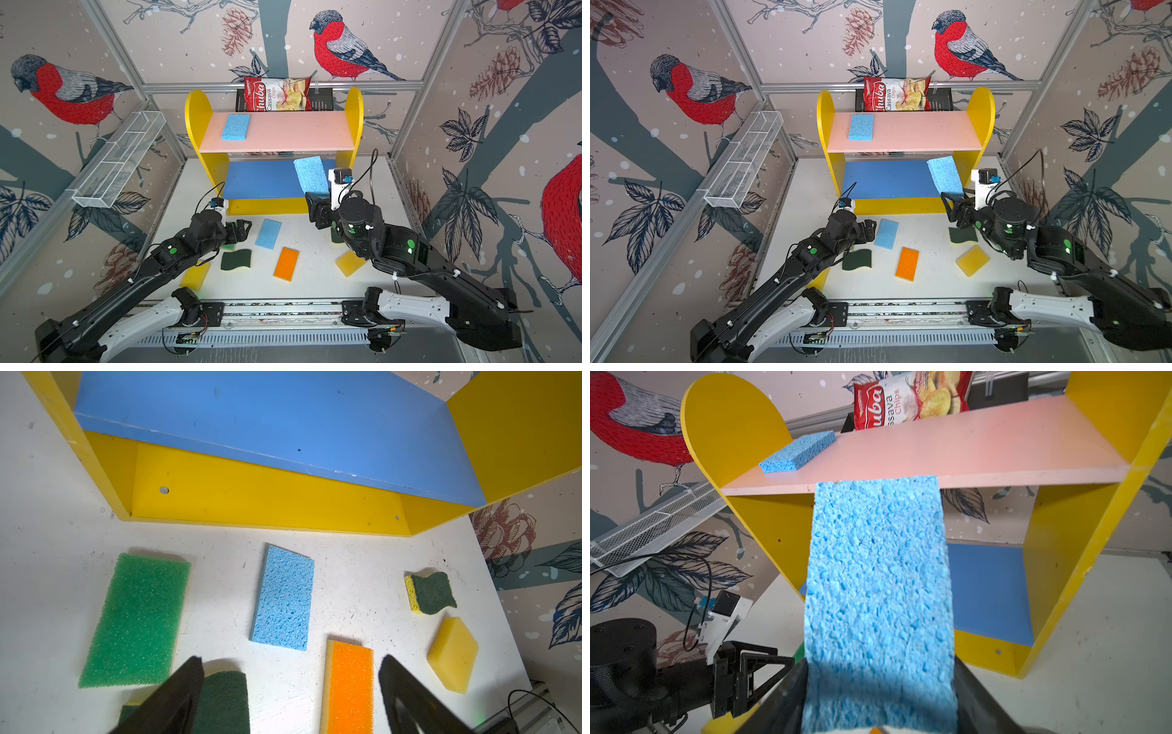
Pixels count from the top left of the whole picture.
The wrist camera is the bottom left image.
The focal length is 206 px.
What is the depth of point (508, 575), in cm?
57.3
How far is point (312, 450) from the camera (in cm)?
19.3
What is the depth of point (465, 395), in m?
0.356
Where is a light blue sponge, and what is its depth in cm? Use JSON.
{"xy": [283, 598], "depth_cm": 27.6}
